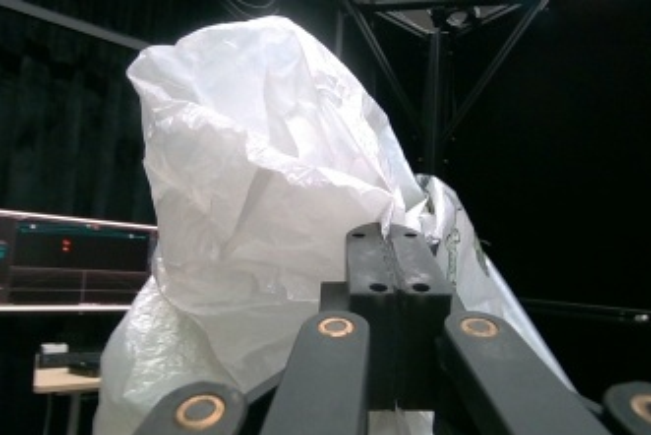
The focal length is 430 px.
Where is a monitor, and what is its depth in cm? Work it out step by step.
Position in the image: (63, 262)
Opposite edges: (62, 311), (71, 217)
Apparent size = sqrt((71 - 62)^2 + (311 - 217)^2) = 94 px
True size: about 34.7 cm
Distance from the camera = focal length * true size / apparent size = 430 * 34.7 / 94 = 158.7 cm
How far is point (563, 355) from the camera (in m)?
1.209
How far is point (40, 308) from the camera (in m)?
1.511
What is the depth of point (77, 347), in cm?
163.3
